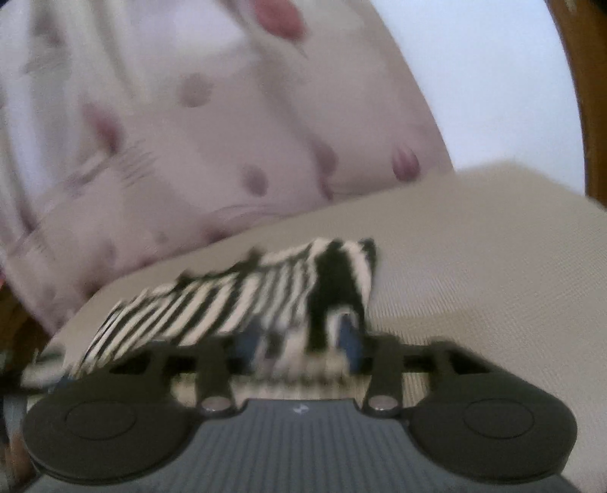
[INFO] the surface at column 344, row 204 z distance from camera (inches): 20.8
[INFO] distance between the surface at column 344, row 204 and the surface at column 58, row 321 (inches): 49.2
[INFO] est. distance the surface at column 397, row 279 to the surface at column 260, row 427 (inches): 10.9
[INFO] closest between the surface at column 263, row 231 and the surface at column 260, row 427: surface at column 260, row 427
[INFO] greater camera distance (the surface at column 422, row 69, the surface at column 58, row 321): surface at column 58, row 321
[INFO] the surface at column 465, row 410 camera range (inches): 1.9
